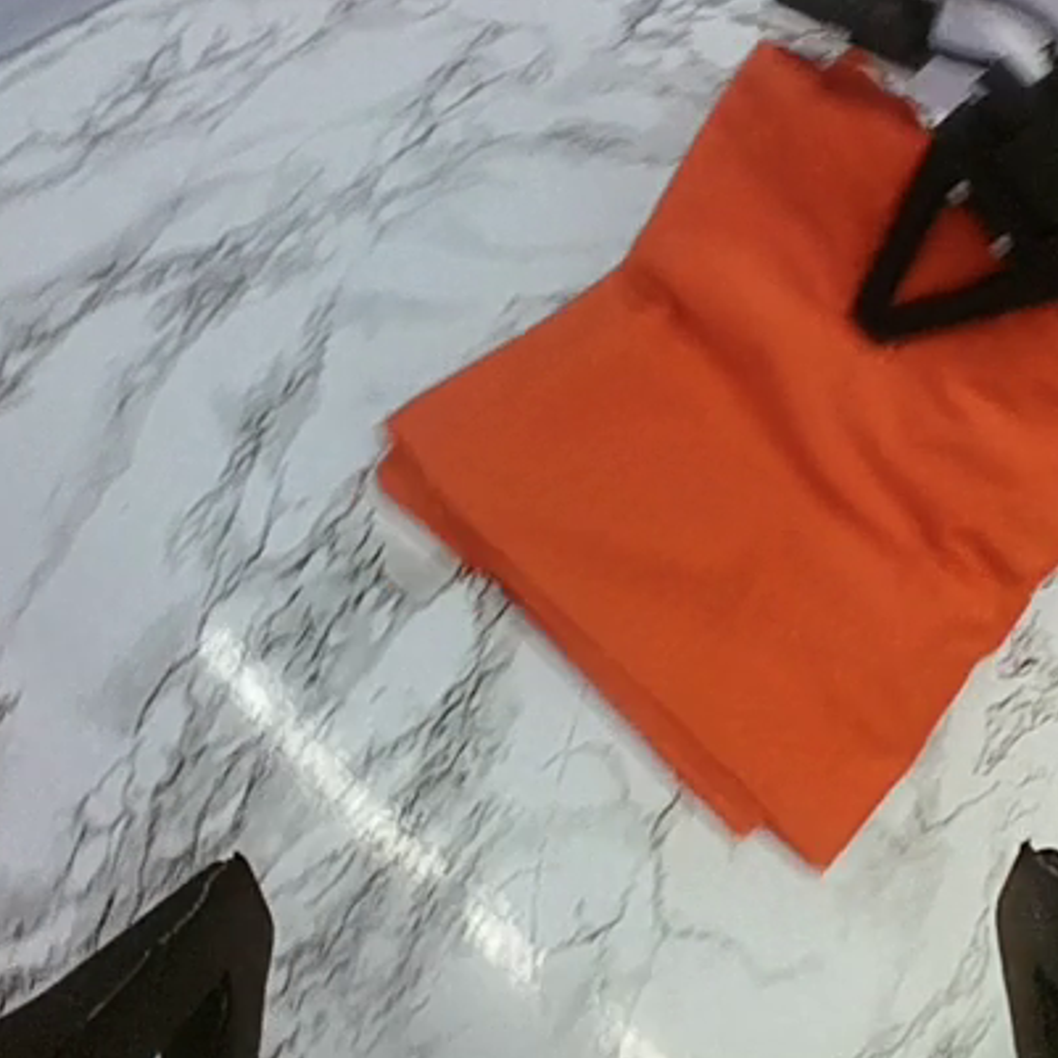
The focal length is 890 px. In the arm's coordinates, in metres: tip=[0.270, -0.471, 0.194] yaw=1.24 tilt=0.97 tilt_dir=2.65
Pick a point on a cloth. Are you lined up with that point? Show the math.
Cloth: pixel (777, 526)
Going straight down, the gripper lands at: (505, 922)
Offset right in the picture ≈ 0.089 m
Offset up in the picture ≈ 0.134 m
Picture right, in the arm's axes = (cos(yaw), sin(yaw)) = (cos(1.24), sin(1.24)) = (0.325, 0.946)
Picture up, in the arm's axes = (-sin(yaw), cos(yaw)) = (-0.946, 0.325)
Move = offset right × picture right + offset up × picture up = 0.089 × (0.325, 0.946) + 0.134 × (-0.946, 0.325) = (-0.098, 0.128) m
New position = tip + move = (0.270, -0.471) + (-0.098, 0.128) = (0.172, -0.343) m
Length of the move = √((-0.098)² + 0.128²) = 0.161 m
Lined up (within 0.02 m)? 0.161 ≥ 0.02, so no
